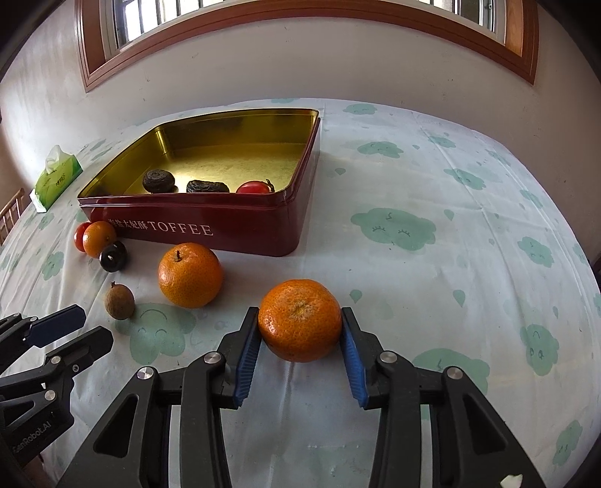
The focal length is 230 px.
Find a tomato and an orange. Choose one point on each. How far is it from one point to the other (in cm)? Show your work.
Tomato: at (251, 187), depth ~ 16.8 cm
Orange: at (299, 314), depth ~ 9.8 cm
Offset in the image plane ~ 8.6 cm
Depth offset = 16.8 - 9.8 = 7.0 cm
Straight-line distance = sqrt(offset in the image plane**2 + depth offset**2) = sqrt(8.6**2 + 7.0**2) = 11.1 cm
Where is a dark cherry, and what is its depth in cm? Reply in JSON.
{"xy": [113, 256], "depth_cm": 14.2}
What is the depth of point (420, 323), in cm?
12.3
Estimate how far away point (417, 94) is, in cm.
43.3
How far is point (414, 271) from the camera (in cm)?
14.7
